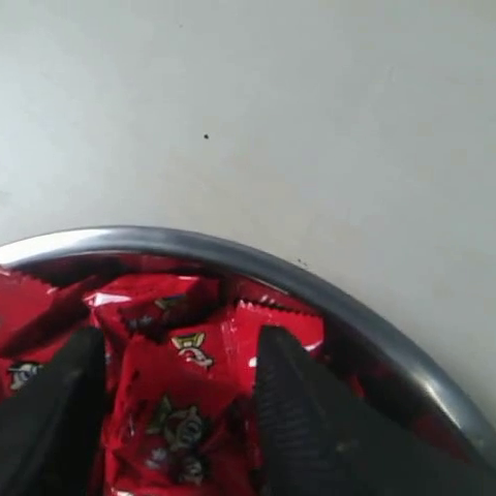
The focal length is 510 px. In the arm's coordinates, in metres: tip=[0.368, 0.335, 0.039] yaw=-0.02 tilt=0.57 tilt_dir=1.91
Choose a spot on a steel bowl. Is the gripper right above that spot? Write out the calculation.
Steel bowl: pixel (60, 257)
Spot straight below the gripper: (205, 351)
Gap right in the image ≈ -0.042 m
Gap up in the image ≈ 0.026 m
Image right, in the arm's axes = (cos(yaw), sin(yaw)) = (cos(-0.02), sin(-0.02)) = (1.000, -0.020)
Image up, in the arm's axes = (-sin(yaw), cos(yaw)) = (0.020, 1.000)
Move = gap right * image right + gap up * image up = -0.042 * (1.000, -0.020) + 0.026 * (0.020, 1.000) = (-0.041, 0.027) m
New position = tip + move = (0.368, 0.335) + (-0.041, 0.027) = (0.327, 0.362) m
Length of the move = sqrt((-0.041)^2 + 0.027^2) = 0.049 m
Lined up (within 0.02 m)? 0.049 >= 0.02, so no
